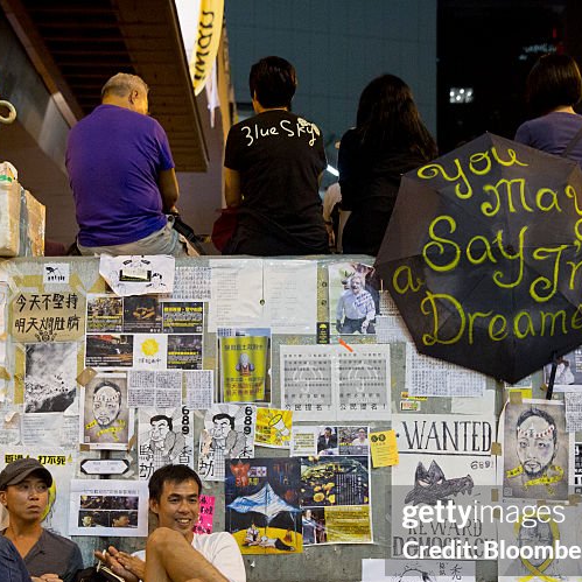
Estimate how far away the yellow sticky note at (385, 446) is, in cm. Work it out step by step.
Edges: (383, 430), (383, 467)
Real span ≈ 18.4 cm
Span in the image = 467 - 430 = 37 px
Focal length ≈ 930 px
Distance = focal length * real span / span in the image = 930 * 18.4 / 37 = 462.5 cm
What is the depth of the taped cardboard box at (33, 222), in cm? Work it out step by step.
Edges: (30, 192), (31, 256)
Real span ≈ 34.5 cm
Span in the image = sqrt((31 - 30)^2 + (256 - 192)^2) = 64 px
Distance = focal length * real span / span in the image = 930 * 34.5 / 64 = 501.3 cm
